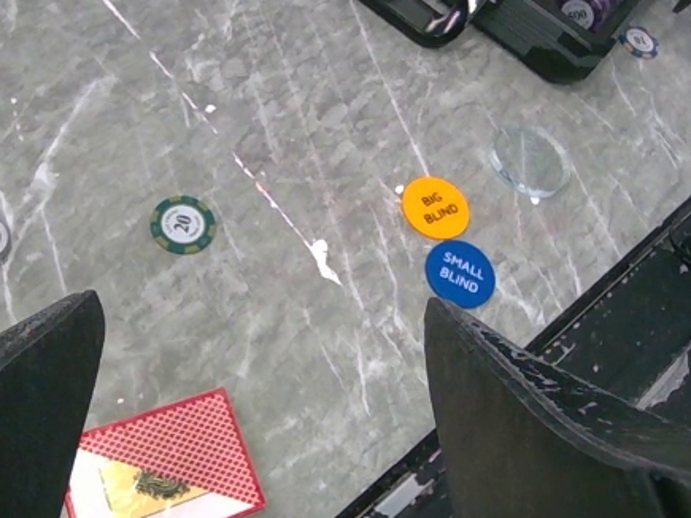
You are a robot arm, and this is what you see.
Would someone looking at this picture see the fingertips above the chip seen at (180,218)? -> no
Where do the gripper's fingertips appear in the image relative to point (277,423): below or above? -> above
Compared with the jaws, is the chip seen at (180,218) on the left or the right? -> left
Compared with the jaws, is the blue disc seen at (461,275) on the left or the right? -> right
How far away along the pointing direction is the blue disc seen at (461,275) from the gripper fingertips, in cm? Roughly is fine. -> approximately 18 centimetres
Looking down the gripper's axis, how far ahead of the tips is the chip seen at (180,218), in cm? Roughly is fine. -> approximately 20 centimetres
